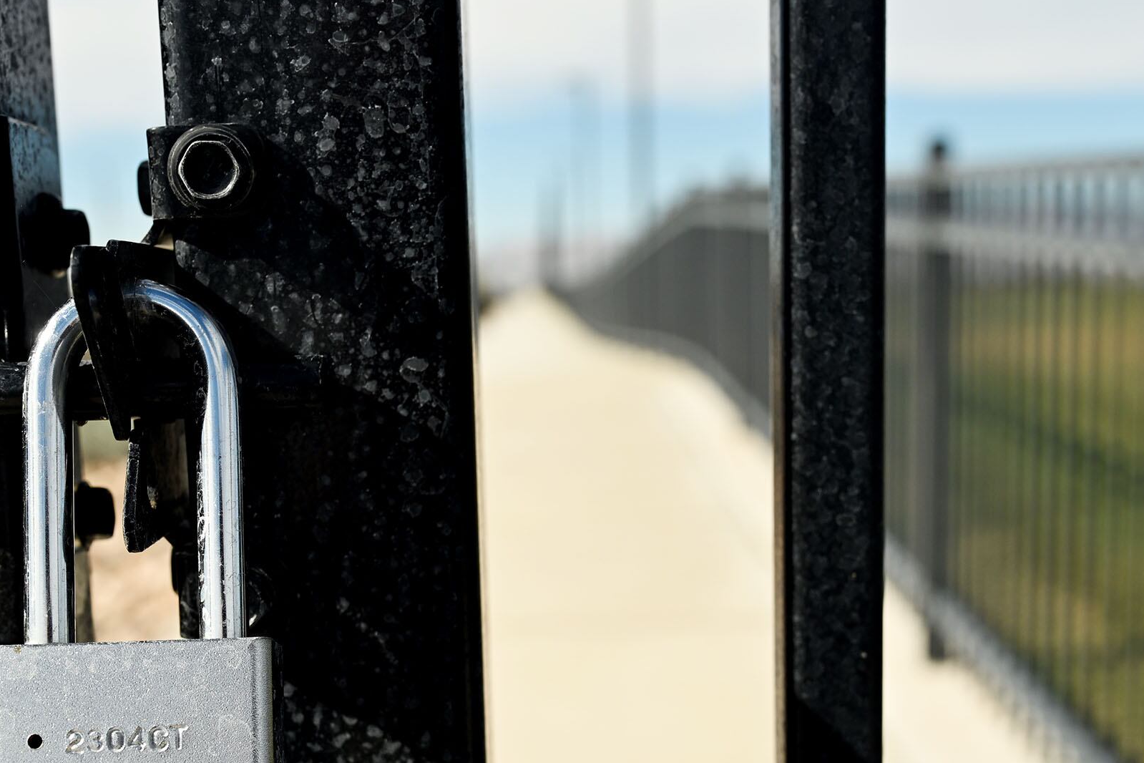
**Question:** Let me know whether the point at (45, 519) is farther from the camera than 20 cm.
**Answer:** Yes

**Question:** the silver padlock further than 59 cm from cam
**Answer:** No

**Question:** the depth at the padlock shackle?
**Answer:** Close to 41.3 cm.

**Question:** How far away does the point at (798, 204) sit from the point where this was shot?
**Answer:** The depth is 43.2 cm.

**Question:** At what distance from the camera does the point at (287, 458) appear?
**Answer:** Around 42.5 cm.

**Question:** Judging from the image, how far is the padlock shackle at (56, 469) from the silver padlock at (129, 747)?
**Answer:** 4.6 cm or so.

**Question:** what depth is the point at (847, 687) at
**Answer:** It's roughly 44.6 cm from the lens.

